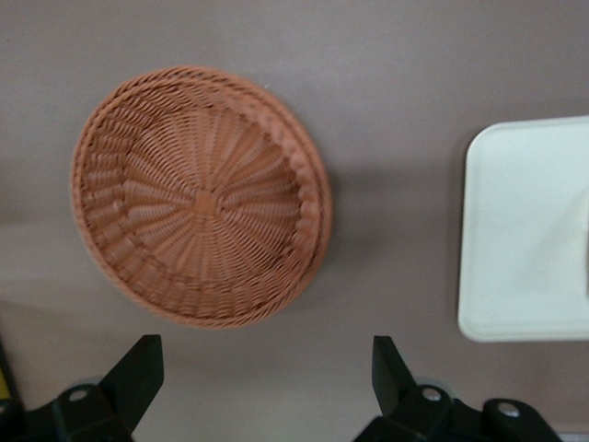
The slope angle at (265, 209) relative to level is 1 degree.
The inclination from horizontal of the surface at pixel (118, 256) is 59 degrees.
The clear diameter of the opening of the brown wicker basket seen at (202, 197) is 10.8in.
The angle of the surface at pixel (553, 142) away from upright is 89 degrees.
